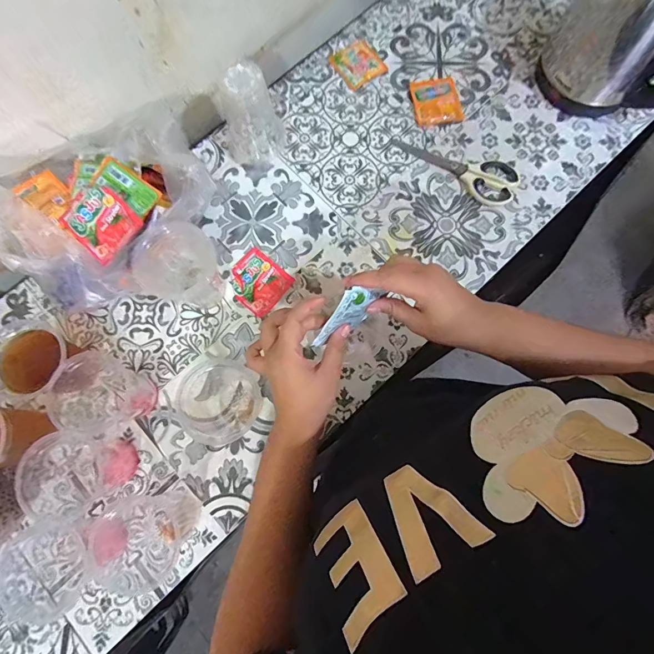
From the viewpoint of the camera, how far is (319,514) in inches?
13.44

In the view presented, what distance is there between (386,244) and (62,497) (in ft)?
1.787

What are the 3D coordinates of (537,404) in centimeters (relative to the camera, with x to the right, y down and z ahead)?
(13.3, 4.9, 24.2)

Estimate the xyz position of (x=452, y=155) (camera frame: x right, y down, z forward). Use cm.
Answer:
(19.1, -26.1, 58.4)

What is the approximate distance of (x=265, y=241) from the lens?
1.829 ft

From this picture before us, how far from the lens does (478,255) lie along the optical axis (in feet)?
1.804

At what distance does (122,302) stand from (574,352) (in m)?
0.552

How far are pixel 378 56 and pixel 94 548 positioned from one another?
81.3 cm

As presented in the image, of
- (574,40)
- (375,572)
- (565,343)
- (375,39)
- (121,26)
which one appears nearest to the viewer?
(375,572)

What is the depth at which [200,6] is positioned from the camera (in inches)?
19.32

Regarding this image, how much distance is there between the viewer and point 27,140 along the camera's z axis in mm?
458

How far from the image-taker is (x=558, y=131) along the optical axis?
0.591 m

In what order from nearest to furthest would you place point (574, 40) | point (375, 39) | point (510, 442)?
point (510, 442) → point (574, 40) → point (375, 39)

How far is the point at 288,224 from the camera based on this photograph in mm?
564

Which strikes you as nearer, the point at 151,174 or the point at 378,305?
the point at 378,305

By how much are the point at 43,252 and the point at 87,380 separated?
180mm

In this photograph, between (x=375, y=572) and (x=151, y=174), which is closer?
(x=375, y=572)

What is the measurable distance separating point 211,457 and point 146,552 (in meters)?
0.134

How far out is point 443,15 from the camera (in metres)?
0.636

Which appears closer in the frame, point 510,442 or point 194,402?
point 510,442

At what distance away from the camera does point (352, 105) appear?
603 millimetres

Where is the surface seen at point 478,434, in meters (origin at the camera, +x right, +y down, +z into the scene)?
(0.099, 0.070, 0.250)

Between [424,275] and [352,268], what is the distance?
8.61 inches
